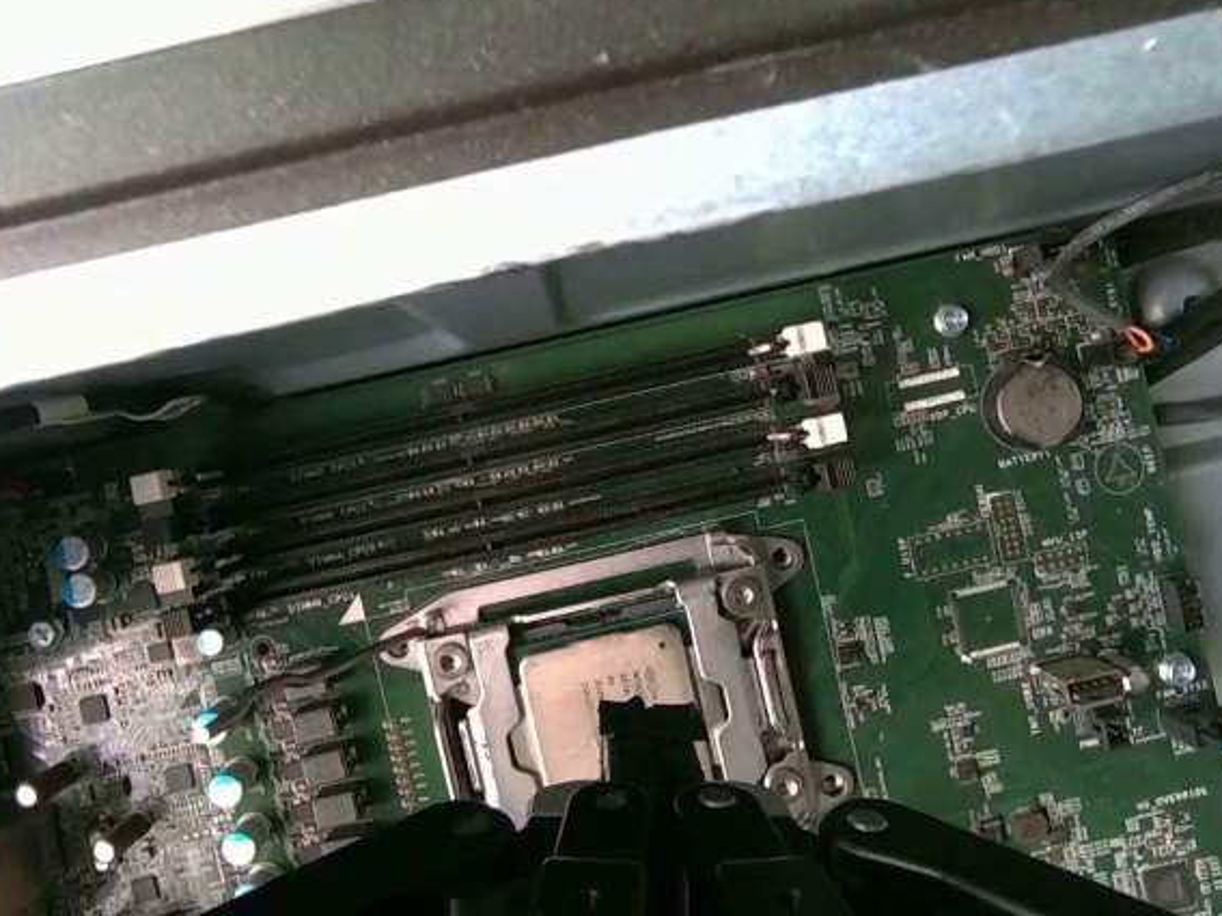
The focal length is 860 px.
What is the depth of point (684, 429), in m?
0.20
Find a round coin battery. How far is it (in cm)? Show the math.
Position in the image: (1033, 401)
Edges: (981, 401), (1082, 401)
Size in pixels = 1082 − 981 = 101 px
Actual size ≈ 2.3 cm
Distance = focal length × actual size / size in pixels = 860 × 2.3 / 101 = 19.6 cm
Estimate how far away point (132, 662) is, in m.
0.20
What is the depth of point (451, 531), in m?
0.20
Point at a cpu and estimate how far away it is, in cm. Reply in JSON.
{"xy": [598, 686], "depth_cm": 19.5}
